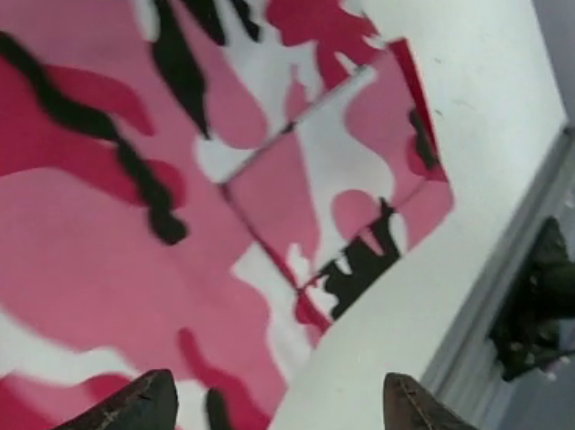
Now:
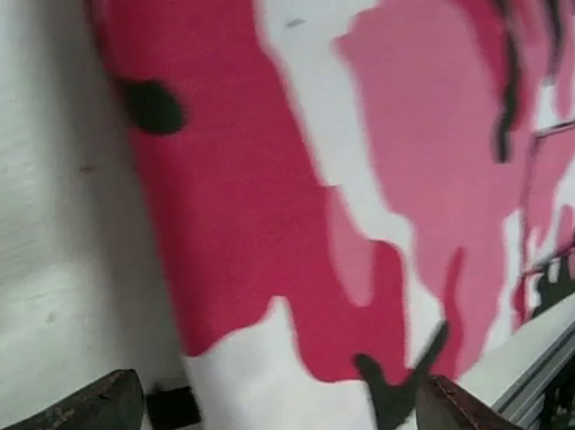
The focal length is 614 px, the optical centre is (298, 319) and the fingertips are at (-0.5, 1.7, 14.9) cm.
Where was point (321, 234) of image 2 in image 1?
[24, 411]
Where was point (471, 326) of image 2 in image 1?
[246, 373]
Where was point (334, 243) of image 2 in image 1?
[42, 409]
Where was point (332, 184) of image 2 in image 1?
[7, 373]
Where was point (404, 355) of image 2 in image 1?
out of view
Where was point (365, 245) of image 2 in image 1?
[76, 390]
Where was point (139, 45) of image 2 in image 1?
out of view
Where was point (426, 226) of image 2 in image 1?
[128, 340]
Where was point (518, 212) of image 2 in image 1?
[255, 248]
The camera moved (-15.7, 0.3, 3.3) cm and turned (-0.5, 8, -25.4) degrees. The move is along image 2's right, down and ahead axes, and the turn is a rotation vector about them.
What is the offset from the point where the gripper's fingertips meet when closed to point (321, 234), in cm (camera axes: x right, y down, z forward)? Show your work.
Match in image 1: (24, 411)
Lens distortion: small
With the camera's turn undone = (24, 411) rotated by (0.5, -8, 25.4) degrees = (-97, 257)
Parallax in x = -97 − 321 = -418 px
Pixels from centre = -97 − 298 = -395 px
Depth = (focal length × move right − pixels from centre × move ahead) / parallax = (614 × (-15.7) − (-395) × 3.3) / (-418) = (-9639.8 − (-1303.5)) / (-418) = -8336.3 / (-418) = 19.9 cm
Right of the camera = (x − centre x) × depth / focal length = (321 − 298) × 19.9 / 614 = 0.7 cm
Down from the camera = (y − centre y) × depth / focal length = (234 − 319) × 19.9 / 614 = -2.8 cm
From the fingertips = (right, down, depth) − fingertips = (0.7, -2.8, 19.9) − (-0.5, 1.7, 14.9) = (1.2, -4.5, 5.0) cm
Between the fingers? no
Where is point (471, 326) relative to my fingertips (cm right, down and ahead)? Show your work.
Match in image 1: (246, 373)
Lens distortion: small
With the camera's turn undone = (246, 373) rotated by (0.5, -8, 25.4) degrees = (143, 322)
Parallax in x = 143 − 471 = -328 px
Pixels from centre = 143 − 298 = -155 px
Depth = (focal length × move right − pixels from centre × move ahead) / parallax = (614 × (-15.7) − (-155) × 3.3) / (-328) = (-9639.8 − (-511.5)) / (-328) = -9128.3 / (-328) = 27.8 cm
Right of the camera = (x − centre x) × depth / focal length = (471 − 298) × 27.8 / 614 = 7.8 cm
Down from the camera = (y − centre y) × depth / focal length = (326 − 319) × 27.8 / 614 = 0.3 cm
From the fingertips = (right, down, depth) − fingertips = (7.8, 0.3, 27.8) − (-0.5, 1.7, 14.9) = (8.3, -1.4, 12.9) cm
Between the fingers? no
